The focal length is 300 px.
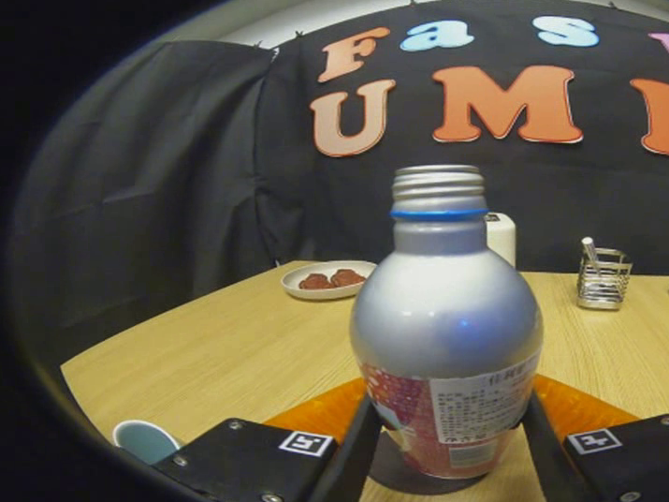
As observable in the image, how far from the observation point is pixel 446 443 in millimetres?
90

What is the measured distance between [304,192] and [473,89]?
629mm

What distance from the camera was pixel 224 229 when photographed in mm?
1052

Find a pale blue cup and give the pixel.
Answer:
[144, 439]

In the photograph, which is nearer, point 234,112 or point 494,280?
point 494,280

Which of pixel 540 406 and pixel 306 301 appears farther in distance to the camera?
pixel 306 301

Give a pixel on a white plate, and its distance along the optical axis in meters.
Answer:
(327, 280), 0.688 meters

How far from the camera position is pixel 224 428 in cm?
8.5

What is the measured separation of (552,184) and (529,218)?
0.361 feet

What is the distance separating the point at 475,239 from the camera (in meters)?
0.087

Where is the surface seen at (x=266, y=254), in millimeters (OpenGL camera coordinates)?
(-267, -12, -1138)

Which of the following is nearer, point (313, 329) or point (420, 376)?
point (420, 376)

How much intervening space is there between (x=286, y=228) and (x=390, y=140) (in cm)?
48.0

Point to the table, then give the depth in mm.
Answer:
(228,352), 422 mm

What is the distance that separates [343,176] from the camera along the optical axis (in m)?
0.884

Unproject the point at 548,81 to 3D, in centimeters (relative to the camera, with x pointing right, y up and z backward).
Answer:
(45.7, 49.8, -47.7)

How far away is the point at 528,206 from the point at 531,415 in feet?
2.113

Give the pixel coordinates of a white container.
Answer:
(501, 238)

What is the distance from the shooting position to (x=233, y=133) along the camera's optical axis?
1046mm

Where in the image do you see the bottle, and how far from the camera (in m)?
[445, 333], 0.078 m

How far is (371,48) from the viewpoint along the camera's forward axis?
774 millimetres

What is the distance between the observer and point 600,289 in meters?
0.325

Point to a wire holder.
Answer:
[603, 279]
